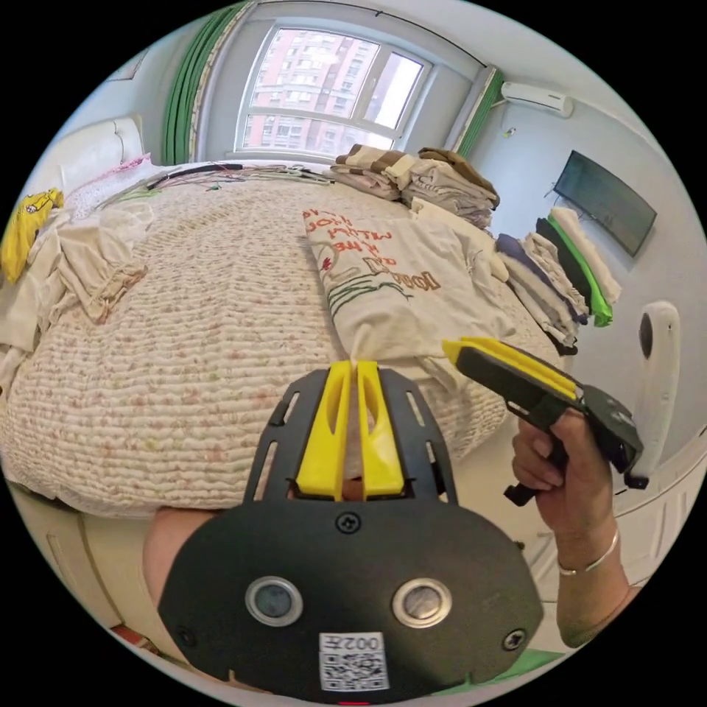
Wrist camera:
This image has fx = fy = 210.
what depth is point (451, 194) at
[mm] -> 642 mm
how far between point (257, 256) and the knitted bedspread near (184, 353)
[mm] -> 200 mm
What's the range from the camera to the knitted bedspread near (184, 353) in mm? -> 163 mm
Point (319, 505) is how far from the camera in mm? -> 49 mm
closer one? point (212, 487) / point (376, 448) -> point (376, 448)
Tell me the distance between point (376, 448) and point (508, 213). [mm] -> 2848 mm
